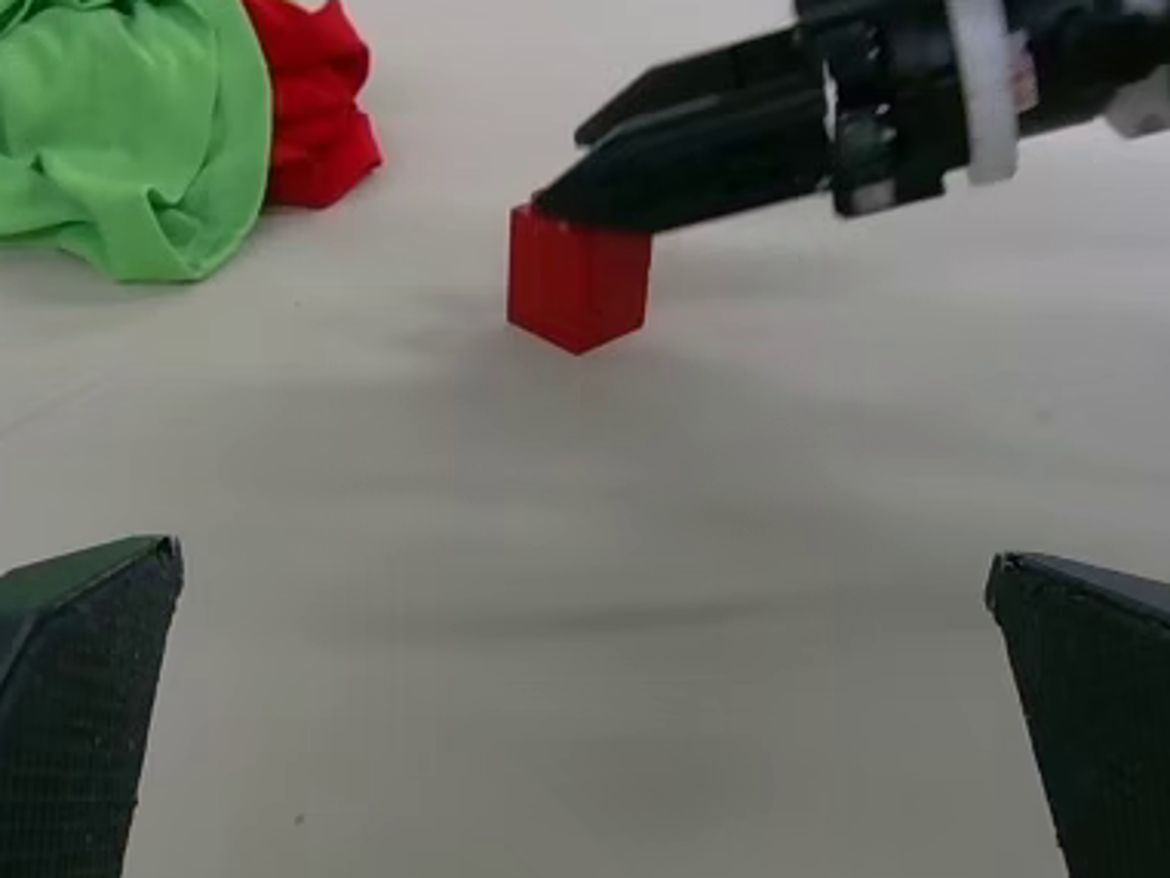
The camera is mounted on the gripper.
The real-world width of the red cube is close to 4.2 centimetres.
The red cube appears at a camera distance of 35.0 centimetres.
